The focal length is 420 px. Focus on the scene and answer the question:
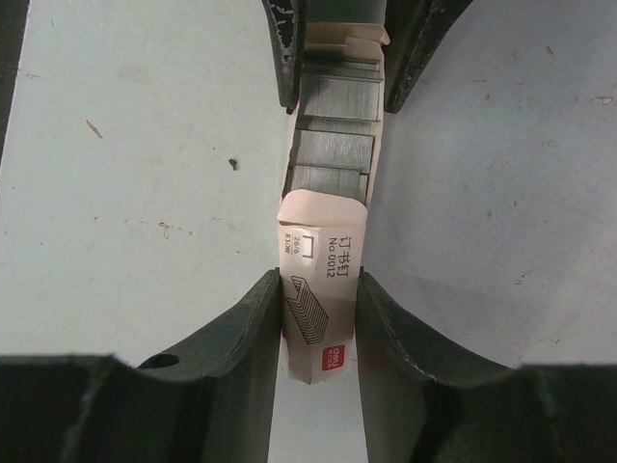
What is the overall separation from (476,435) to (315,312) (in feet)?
0.309

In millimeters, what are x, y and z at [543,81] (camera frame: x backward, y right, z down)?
(-142, 82, -53)

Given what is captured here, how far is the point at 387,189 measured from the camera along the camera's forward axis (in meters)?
0.151

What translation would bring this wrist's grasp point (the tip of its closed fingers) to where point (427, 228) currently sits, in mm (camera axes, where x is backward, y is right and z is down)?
(-7, 42, -18)

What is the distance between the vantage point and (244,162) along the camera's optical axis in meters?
0.144

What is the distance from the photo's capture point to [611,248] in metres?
0.165

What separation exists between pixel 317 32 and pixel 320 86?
0.050ft

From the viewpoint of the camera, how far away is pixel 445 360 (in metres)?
0.072

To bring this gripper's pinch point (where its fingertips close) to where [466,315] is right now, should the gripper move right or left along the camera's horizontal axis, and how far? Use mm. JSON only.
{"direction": "right", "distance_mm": 62}

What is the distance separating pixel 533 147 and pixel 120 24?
145mm

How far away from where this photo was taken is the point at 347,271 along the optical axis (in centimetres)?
13.4

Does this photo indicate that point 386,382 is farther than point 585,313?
No

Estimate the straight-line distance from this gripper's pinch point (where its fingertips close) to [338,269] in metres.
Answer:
0.019

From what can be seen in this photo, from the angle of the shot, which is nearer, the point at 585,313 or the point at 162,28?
the point at 162,28

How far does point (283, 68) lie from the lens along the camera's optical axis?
4.35 inches

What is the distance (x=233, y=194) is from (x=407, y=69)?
0.071 metres

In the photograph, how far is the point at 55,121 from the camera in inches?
5.36

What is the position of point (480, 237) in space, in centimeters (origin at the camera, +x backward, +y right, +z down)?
(-15.9, 6.7, 0.2)

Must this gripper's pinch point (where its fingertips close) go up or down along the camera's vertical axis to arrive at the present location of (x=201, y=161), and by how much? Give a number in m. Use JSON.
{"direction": "up", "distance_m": 0.041}

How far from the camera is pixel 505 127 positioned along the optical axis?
0.480ft

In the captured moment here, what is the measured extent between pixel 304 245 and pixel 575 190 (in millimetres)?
109

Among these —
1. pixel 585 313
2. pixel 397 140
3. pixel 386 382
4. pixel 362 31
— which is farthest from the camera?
pixel 585 313

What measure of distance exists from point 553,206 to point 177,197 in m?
0.141

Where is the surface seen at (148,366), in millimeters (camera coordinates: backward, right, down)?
(-71, -27, 23)

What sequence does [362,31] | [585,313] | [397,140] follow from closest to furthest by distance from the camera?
[362,31] → [397,140] → [585,313]

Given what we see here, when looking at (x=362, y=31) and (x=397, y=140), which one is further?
(x=397, y=140)

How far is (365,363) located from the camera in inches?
4.25
